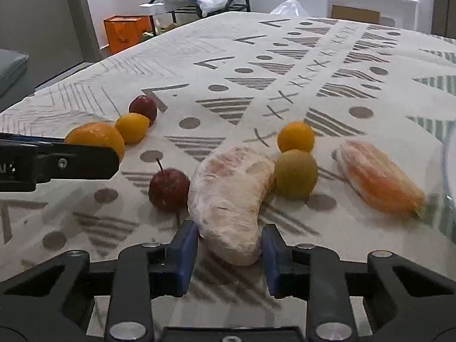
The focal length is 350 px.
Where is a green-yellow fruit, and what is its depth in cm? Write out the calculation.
Position in the image: (296, 169)
Endpoints: (296, 149), (296, 199)
Apparent size = 199 - 149 = 50 px
Actual size: about 2.8 cm
Depth = focal length * actual size / apparent size = 350 * 2.8 / 50 = 19.6 cm
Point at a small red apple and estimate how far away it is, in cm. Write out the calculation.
Position in the image: (168, 186)
Endpoints: (165, 210), (171, 168)
Apparent size = sqrt((171 - 165)^2 + (210 - 168)^2) = 42 px
Actual size: about 2.5 cm
Depth = focal length * actual size / apparent size = 350 * 2.5 / 42 = 20.8 cm
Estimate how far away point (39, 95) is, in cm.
36.9
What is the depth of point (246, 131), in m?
0.260
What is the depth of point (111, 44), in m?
2.574
